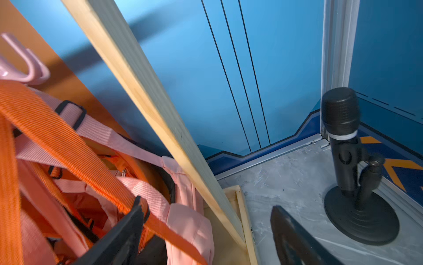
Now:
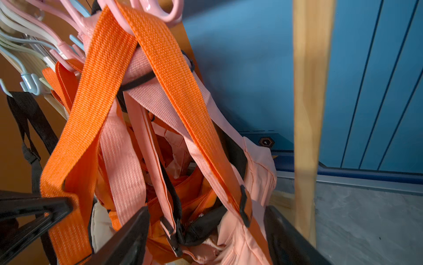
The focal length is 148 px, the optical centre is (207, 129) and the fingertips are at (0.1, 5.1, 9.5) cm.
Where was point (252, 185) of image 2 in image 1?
[179, 194]
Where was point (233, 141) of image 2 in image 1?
[150, 163]
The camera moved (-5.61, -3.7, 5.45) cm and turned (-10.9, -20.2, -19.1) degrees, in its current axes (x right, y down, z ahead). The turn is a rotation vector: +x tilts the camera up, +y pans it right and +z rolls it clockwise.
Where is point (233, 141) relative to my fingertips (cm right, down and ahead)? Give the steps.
In image 1: (150, 163)
Lens distortion: small
Corrected for the turn = (150, 163) rotated by (10.9, 20.2, 19.1) degrees = (202, 123)
Parallax in x = 202 - 233 = -31 px
Pixels from centre = 202 - 207 = -5 px
Depth = (focal length * move right - pixels from centre * move ahead) / parallax = (148 * (-5.61) - (-5) * 5.45) / (-31) = (-830.28 - (-27.25)) / (-31) = -803.03 / (-31) = 25.9 cm
Right of the camera ~ 4.6 cm
Down from the camera ~ 1.9 cm
From the fingertips = (right, down, depth) - fingertips = (4.6, 1.9, 25.9) - (0.1, 5.1, 9.5) = (4.5, -3.2, 16.4) cm
Between the fingers? no
